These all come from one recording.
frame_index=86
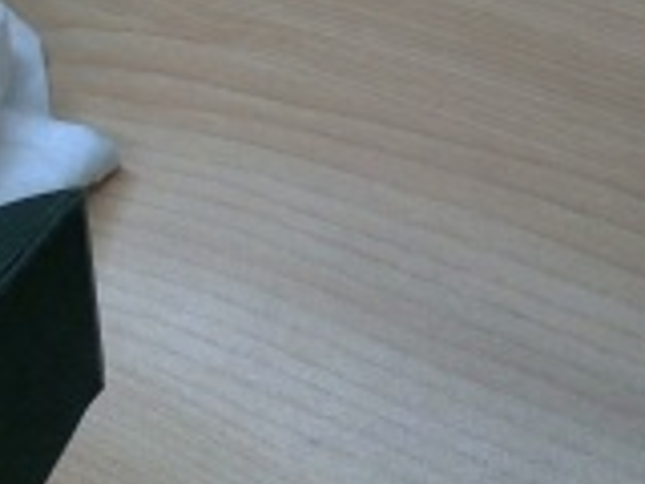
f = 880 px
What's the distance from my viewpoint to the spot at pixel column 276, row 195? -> As far as I can tell, the spot at pixel column 276, row 195 is 21 cm from the camera.
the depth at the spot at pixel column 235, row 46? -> The spot at pixel column 235, row 46 appears at a camera distance of 24 cm.
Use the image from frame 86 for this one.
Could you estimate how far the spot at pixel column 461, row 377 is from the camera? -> The depth at the spot at pixel column 461, row 377 is 18 cm.
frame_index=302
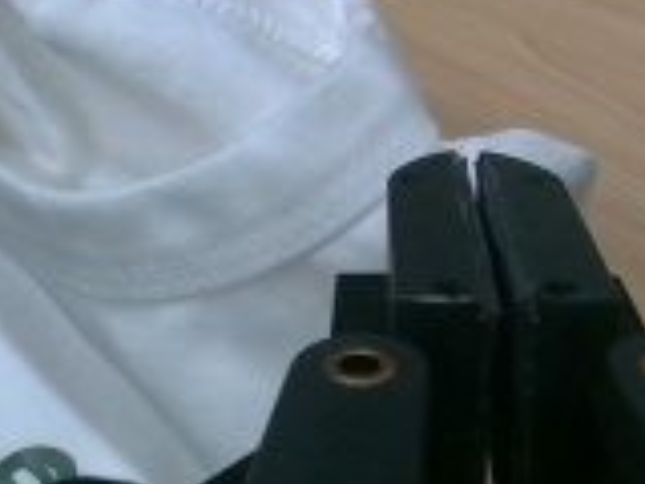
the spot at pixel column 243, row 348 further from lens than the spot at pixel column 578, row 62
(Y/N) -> N.
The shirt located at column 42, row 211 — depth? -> The estimated depth of the shirt located at column 42, row 211 from the camera is 14 cm.
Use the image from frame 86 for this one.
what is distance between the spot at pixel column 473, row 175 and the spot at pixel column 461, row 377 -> Straight-line distance, the spot at pixel column 473, row 175 to the spot at pixel column 461, row 377: 5 cm.
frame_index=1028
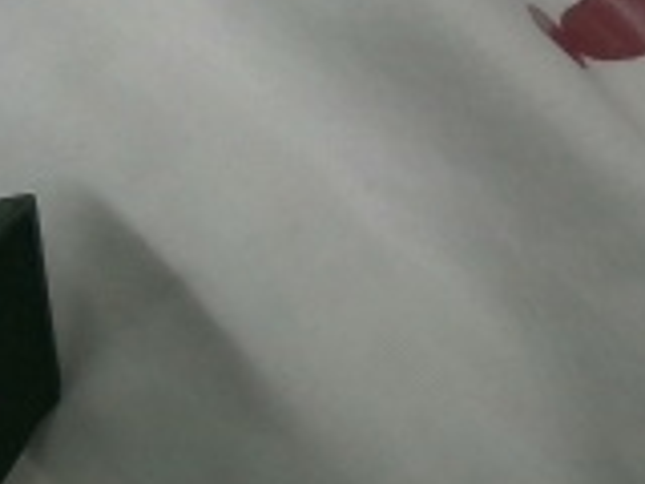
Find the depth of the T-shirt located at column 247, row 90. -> The depth of the T-shirt located at column 247, row 90 is 11 cm.
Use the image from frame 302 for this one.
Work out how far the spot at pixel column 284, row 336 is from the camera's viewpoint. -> The image puts the spot at pixel column 284, row 336 at a depth of 14 cm.
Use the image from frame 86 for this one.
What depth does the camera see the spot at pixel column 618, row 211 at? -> The spot at pixel column 618, row 211 lies at roughly 19 cm from the camera.
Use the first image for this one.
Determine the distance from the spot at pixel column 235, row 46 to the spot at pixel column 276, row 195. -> The distance separating the spot at pixel column 235, row 46 and the spot at pixel column 276, row 195 is roughly 5 cm.
